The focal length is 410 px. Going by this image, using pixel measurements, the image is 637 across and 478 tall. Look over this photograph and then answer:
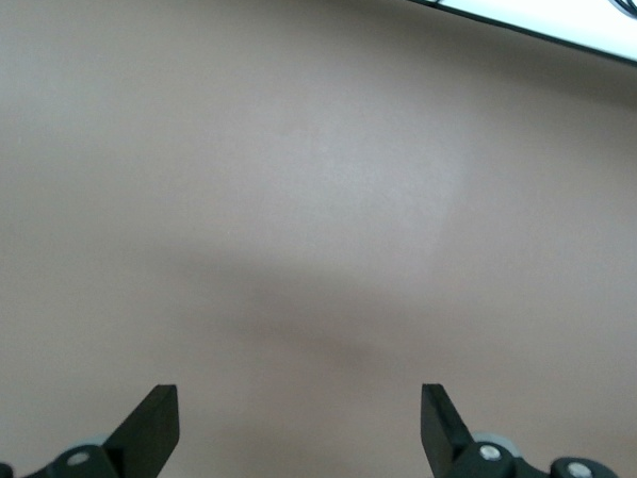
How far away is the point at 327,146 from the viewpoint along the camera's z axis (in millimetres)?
485

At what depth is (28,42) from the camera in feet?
1.591

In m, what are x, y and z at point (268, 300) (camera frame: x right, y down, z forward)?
(-0.061, 0.076, 0.510)

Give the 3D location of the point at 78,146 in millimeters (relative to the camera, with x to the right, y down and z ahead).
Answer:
(-288, -111, 496)

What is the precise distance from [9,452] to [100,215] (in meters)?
0.332

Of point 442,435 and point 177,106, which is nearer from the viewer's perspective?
point 442,435

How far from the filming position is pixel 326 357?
516 millimetres

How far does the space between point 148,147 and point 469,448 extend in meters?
0.483

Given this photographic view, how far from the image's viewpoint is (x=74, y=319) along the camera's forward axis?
52.0cm

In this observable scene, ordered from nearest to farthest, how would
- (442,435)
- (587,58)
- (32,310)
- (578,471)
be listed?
(578,471) → (442,435) → (587,58) → (32,310)

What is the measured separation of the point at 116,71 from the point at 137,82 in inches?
1.09

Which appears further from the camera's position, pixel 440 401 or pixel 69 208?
pixel 69 208

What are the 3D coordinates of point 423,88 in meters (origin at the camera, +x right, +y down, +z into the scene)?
(0.122, -0.175, 0.476)

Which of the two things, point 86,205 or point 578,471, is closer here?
point 578,471

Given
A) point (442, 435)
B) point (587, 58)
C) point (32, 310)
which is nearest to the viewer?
point (442, 435)

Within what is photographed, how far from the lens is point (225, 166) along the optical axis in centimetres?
49.2

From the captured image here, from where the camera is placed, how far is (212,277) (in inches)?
20.04

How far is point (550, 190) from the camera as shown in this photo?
1.569ft

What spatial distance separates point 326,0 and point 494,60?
0.679ft

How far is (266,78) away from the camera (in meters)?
0.480

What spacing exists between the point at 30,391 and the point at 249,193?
0.380 meters

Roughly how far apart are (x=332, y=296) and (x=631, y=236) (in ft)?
1.191

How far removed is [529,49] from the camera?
1.537 ft
